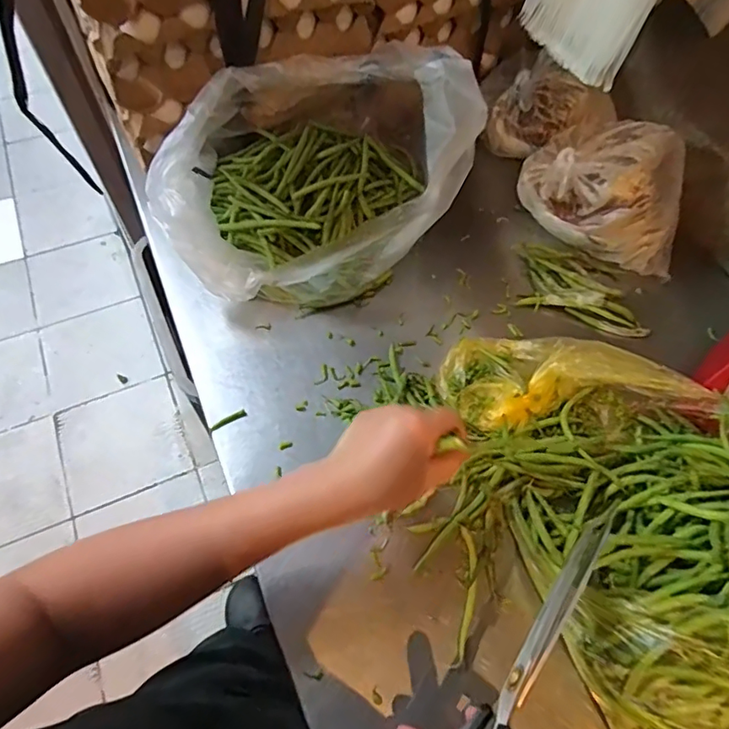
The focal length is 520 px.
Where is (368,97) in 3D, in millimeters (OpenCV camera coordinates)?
(5, -334, 655)

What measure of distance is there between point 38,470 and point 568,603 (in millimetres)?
1411

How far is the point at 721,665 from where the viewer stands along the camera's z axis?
0.314 m

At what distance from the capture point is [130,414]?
143.3 cm

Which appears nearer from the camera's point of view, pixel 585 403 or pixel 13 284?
pixel 585 403

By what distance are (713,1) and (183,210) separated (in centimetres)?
53.2

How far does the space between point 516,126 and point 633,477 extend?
16.97 inches

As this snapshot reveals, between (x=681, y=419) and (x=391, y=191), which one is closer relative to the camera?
(x=681, y=419)

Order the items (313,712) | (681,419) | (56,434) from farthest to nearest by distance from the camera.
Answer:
(56,434) → (681,419) → (313,712)

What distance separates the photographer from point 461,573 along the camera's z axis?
423mm

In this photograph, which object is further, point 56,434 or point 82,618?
point 56,434

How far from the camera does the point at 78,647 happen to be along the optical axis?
1.005 feet

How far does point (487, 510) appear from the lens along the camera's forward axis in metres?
0.444

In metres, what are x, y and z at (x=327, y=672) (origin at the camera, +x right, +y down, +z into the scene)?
(-0.027, 0.228, 0.387)

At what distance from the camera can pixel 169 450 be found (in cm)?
138.6

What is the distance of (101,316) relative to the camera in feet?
5.269

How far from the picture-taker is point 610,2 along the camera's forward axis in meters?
0.401

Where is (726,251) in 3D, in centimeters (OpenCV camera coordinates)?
(41.3, -12.9, 59.8)

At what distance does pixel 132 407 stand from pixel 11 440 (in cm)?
31.8

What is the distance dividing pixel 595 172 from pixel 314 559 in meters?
0.465

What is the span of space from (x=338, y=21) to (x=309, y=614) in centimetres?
61.2

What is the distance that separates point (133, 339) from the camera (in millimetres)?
1542

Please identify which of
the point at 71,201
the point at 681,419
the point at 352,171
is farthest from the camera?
the point at 71,201
